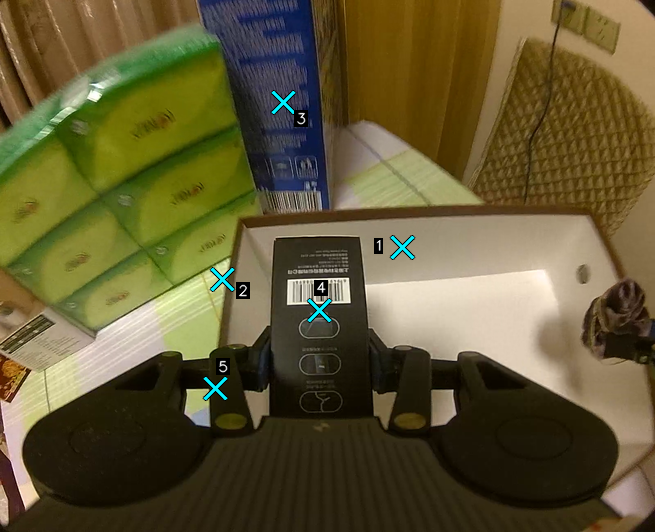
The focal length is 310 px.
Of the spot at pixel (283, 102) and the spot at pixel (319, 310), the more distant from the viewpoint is the spot at pixel (283, 102).
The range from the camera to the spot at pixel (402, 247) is 26 centimeters.
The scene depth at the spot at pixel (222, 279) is 34 centimeters.
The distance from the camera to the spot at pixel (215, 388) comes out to 7 centimeters.
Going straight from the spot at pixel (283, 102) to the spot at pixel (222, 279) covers 20 centimeters.
